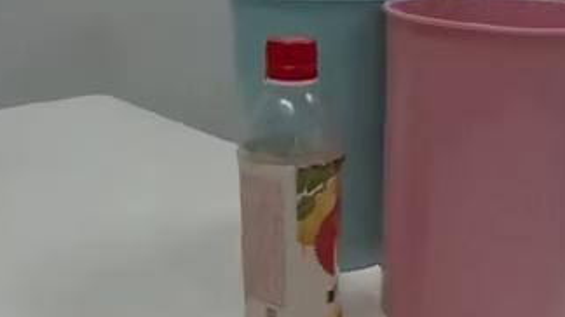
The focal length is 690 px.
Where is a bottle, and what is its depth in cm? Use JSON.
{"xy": [290, 162], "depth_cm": 40.0}
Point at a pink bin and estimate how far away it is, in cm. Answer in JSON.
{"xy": [497, 143], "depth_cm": 40.5}
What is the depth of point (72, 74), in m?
1.58
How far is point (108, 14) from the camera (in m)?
1.59
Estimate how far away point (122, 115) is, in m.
0.98
